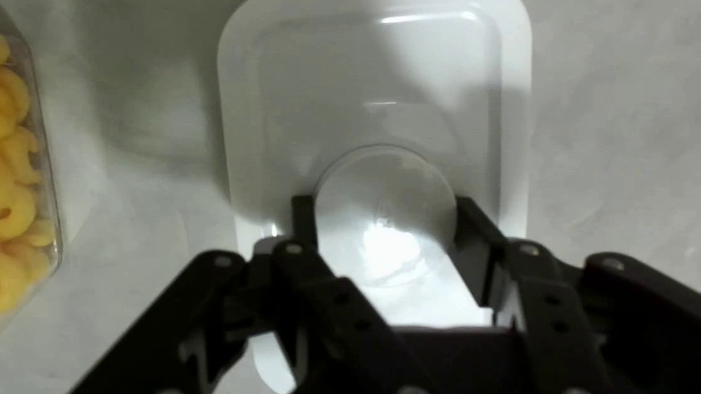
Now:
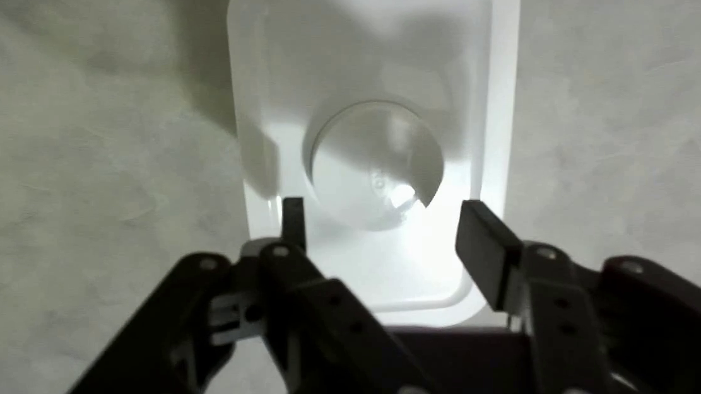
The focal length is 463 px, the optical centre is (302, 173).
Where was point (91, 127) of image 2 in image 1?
out of view
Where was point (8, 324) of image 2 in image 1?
out of view
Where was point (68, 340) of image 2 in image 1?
out of view
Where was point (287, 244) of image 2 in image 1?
on the gripper
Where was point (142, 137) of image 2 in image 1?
out of view
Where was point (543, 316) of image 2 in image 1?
on the gripper
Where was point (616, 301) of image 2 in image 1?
on the gripper
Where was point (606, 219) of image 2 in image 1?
hidden
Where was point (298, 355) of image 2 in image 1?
on the gripper
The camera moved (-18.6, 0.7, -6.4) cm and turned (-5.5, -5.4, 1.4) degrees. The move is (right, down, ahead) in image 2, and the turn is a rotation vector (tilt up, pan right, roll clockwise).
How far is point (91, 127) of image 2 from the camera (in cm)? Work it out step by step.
Match in image 1: out of view, so can't triangulate
Depth ≈ 33.6 cm
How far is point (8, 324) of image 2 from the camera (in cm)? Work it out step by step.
Match in image 1: out of view, so can't triangulate
Depth ≈ 39.1 cm
